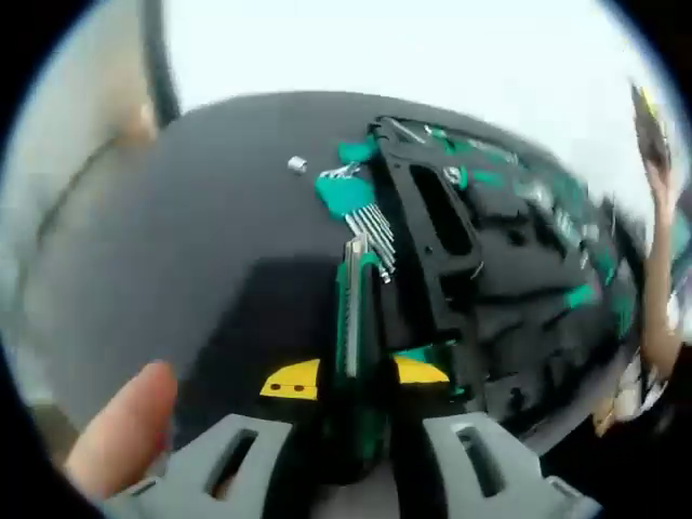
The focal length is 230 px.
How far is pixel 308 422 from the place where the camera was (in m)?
0.061

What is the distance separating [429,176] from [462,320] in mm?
135

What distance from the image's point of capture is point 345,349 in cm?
10.8

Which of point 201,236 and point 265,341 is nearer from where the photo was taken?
point 265,341

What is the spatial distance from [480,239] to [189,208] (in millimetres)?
261

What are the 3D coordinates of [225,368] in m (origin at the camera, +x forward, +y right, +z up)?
(0.117, -0.078, -0.068)

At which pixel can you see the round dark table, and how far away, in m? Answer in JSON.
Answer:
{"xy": [183, 270], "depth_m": 0.144}

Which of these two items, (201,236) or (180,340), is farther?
(201,236)

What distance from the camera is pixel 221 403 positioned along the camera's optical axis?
0.104m

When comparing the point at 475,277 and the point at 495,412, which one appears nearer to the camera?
the point at 495,412

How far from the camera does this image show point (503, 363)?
10.3 cm

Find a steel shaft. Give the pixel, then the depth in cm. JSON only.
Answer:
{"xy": [355, 324], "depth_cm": 11.5}

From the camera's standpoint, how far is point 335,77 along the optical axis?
16.38 inches

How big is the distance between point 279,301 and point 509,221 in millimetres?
212

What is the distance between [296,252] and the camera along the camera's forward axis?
0.554 ft

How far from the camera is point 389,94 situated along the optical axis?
0.455 meters

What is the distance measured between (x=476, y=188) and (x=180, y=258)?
10.73 inches

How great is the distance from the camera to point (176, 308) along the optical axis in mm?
126

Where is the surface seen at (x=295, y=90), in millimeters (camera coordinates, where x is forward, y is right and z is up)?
(425, -129, 402)
